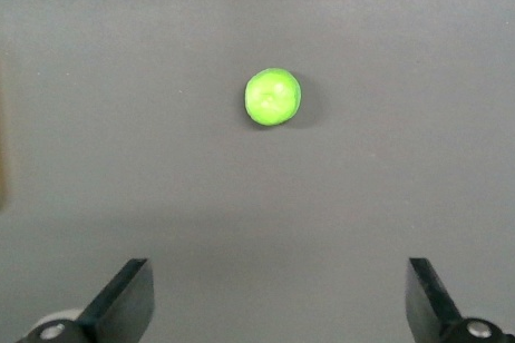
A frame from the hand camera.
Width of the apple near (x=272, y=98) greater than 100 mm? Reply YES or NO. NO.
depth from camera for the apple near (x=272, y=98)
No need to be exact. Seen from the camera, the apple near (x=272, y=98) lies at a depth of 55 cm.
